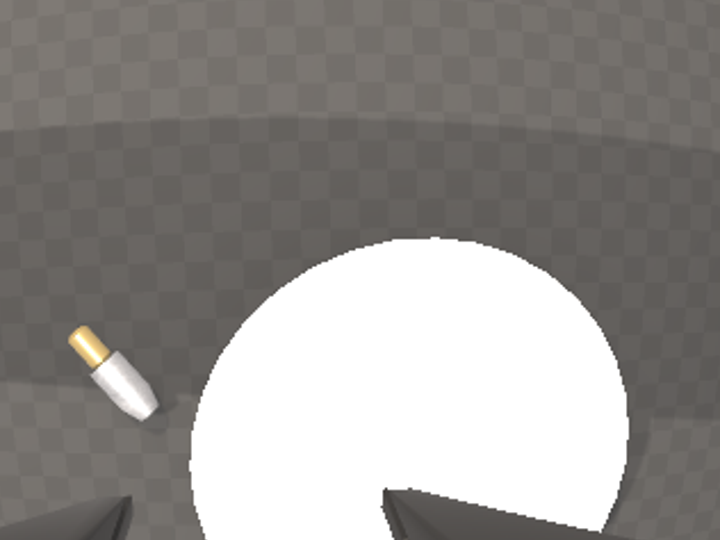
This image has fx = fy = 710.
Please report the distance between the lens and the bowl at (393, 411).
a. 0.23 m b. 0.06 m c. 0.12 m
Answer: a
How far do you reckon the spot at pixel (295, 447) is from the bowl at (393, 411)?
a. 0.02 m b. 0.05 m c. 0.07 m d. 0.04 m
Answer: d
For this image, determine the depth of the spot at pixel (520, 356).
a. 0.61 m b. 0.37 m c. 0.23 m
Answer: c
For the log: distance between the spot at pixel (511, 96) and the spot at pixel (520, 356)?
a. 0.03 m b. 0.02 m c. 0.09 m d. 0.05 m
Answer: c
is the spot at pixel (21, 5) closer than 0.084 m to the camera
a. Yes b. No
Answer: b
